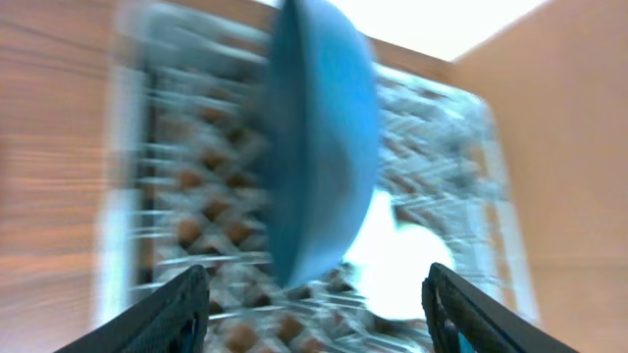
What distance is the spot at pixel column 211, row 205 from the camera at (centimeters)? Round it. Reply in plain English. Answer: The camera sees the spot at pixel column 211, row 205 at a depth of 34 cm.
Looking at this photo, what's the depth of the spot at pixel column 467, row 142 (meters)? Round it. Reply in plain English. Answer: From the lens, the spot at pixel column 467, row 142 is about 0.51 m away.
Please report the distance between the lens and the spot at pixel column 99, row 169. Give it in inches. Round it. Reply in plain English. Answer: The distance between the lens and the spot at pixel column 99, row 169 is 12 in.
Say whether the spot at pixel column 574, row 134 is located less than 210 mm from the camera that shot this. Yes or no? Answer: no
